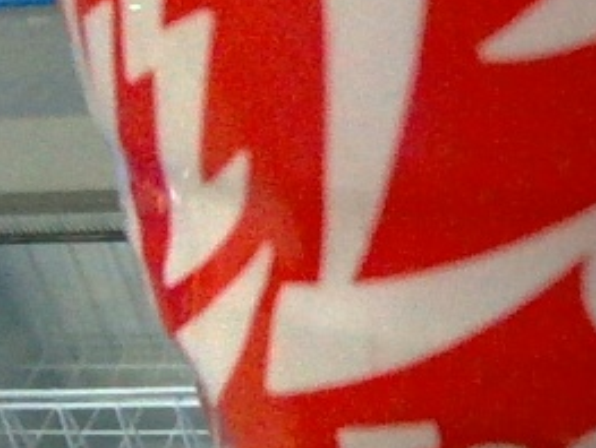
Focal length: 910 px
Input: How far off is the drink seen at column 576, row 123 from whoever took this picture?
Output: Approximately 0.06 m.
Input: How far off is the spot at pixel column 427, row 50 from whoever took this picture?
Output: Approximately 0.06 m.
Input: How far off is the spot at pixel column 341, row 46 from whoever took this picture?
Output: Approximately 0.07 m.
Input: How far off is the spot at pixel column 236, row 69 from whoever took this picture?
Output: Approximately 0.07 m.
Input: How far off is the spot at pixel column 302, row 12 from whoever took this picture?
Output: Approximately 0.07 m.
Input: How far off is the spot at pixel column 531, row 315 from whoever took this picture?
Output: Approximately 0.07 m.
